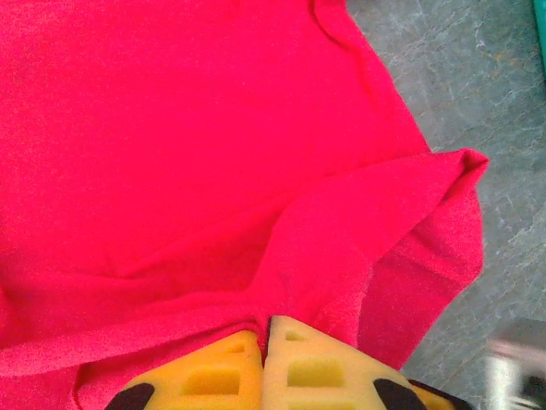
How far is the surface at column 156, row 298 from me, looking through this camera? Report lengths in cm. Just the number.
24.5
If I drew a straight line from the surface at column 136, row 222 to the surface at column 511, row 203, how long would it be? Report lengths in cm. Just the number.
30.9
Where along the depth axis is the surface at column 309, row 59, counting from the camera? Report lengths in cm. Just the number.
28.8
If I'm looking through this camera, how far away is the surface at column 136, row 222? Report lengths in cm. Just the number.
25.2
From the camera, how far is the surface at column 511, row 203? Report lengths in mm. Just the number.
318
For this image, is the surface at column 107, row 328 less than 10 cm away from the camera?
no
